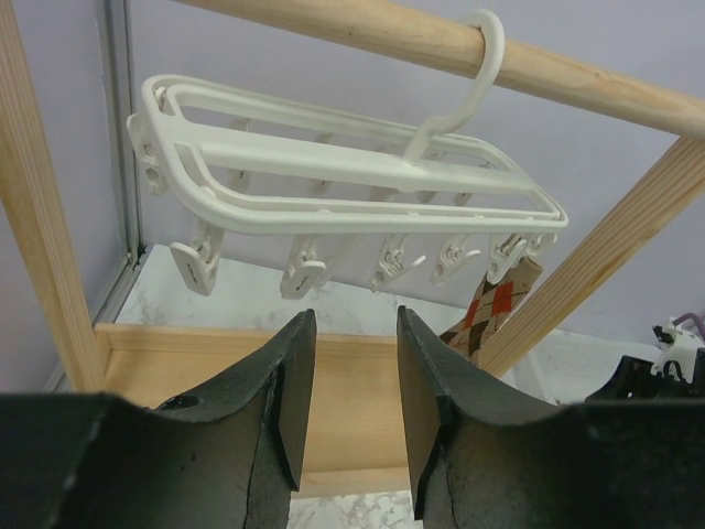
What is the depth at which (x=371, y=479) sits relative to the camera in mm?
578

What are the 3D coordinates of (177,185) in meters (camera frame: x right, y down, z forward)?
(-0.085, -0.038, 0.202)

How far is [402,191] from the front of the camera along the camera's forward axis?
316 millimetres

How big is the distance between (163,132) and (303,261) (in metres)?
0.101

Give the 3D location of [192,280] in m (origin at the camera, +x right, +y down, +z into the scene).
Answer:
(-0.092, 0.008, 0.237)

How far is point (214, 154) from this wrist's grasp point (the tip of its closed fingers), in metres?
0.133

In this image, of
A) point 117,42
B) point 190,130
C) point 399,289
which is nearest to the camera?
point 190,130

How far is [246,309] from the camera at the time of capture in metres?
0.772

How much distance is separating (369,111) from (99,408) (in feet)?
2.137

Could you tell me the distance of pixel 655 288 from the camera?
89.0 cm

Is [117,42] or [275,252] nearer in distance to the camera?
[117,42]

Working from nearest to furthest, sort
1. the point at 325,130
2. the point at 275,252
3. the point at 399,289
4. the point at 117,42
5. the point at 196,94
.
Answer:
the point at 196,94 < the point at 325,130 < the point at 117,42 < the point at 275,252 < the point at 399,289

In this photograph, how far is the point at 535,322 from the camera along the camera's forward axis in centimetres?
53.4

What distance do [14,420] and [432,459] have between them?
0.064 meters

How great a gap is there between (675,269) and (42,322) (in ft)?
3.571

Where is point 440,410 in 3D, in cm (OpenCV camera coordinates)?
(1.3, 2.4, 7.1)

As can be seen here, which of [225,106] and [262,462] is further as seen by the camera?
[225,106]

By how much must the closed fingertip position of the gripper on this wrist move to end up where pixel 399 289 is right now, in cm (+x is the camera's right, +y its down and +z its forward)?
(8.6, 3.0, 75.6)

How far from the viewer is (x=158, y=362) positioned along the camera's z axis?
2.133 ft

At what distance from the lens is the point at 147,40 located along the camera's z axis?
573mm

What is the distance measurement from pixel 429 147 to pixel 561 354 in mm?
750

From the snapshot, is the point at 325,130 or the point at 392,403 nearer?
the point at 325,130

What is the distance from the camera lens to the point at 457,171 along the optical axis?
1.139 ft

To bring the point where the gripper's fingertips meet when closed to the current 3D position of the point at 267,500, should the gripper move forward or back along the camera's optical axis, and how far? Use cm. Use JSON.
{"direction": "back", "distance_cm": 7.4}

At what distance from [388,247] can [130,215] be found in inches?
24.67

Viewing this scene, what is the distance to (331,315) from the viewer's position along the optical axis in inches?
32.29

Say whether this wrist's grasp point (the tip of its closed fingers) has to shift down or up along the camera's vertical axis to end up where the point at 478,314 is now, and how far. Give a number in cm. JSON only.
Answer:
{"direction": "down", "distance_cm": 3.8}
